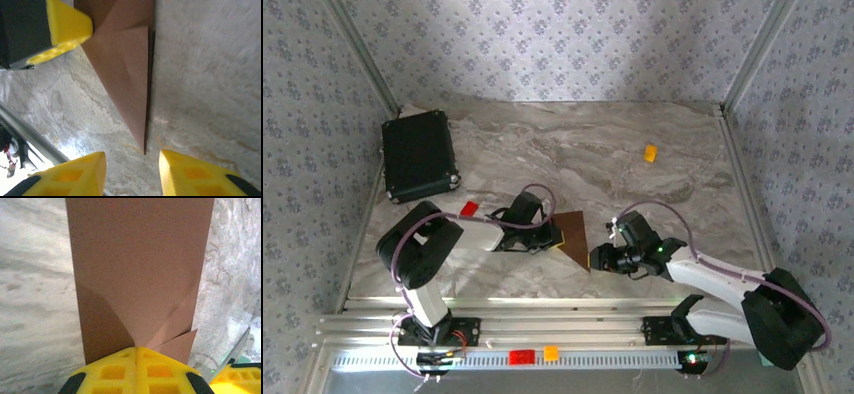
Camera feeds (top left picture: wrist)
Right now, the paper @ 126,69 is 64 mm from the gripper tips.
